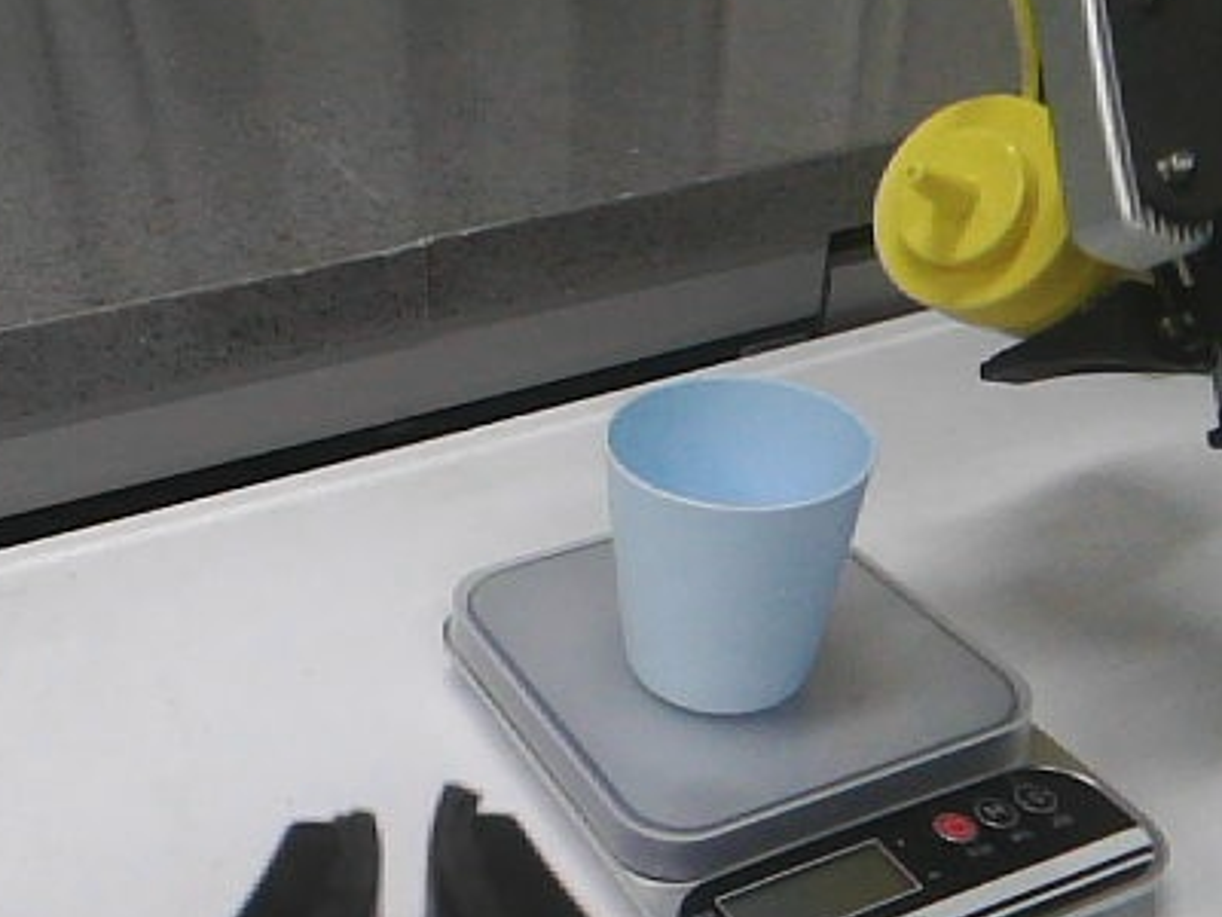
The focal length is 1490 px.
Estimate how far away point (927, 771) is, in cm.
44.1
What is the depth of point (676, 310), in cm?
71.1
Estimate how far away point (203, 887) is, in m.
0.46
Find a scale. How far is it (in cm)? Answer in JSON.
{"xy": [853, 848], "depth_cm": 42.8}
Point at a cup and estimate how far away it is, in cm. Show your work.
Pixel: (737, 469)
Edge pixels: (742, 380), (742, 713)
Size in pixels = 713 - 380 = 333 px
Actual size ~ 10.0 cm
Depth = focal length * actual size / size in pixels = 1490 * 10.0 / 333 = 44.7 cm
